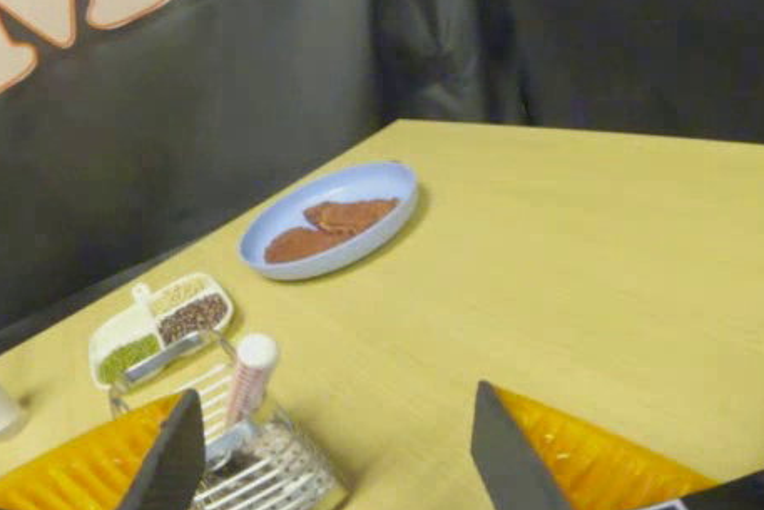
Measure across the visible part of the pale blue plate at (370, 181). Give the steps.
Real span ≈ 20.4 cm
Edges: (243, 257), (417, 188)
Apparent span = sqrt((417 - 243)^2 + (257 - 188)^2) = 187 px
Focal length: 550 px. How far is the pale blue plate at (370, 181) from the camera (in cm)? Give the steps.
Distance = focal length * real span / apparent span = 550 * 20.4 / 187 = 60.0 cm
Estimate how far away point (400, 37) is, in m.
0.920
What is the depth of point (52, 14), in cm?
71.4
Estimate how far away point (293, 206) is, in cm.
64.3
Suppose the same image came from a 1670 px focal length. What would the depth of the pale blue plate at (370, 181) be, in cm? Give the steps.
Distance = focal length * real span / apparent span = 1670 * 20.4 / 187 = 182.2 cm
